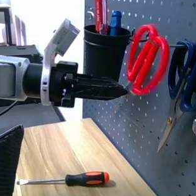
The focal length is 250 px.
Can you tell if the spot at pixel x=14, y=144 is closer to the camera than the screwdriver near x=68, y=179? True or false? True
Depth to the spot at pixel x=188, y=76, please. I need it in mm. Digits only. 301
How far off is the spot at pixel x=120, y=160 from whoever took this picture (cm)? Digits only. 55.2
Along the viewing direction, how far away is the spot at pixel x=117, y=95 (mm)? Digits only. 354
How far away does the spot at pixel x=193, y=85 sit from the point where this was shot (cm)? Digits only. 29.7
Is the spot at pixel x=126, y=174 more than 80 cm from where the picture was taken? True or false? False
